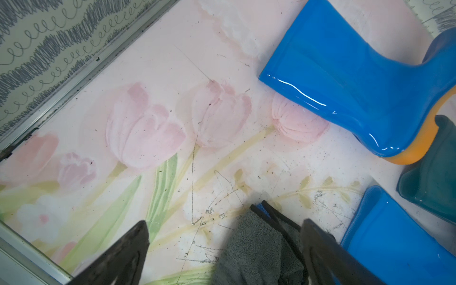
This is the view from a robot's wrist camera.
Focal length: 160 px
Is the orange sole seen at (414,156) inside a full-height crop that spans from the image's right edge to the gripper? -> Yes
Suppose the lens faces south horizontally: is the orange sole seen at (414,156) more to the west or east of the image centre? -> West
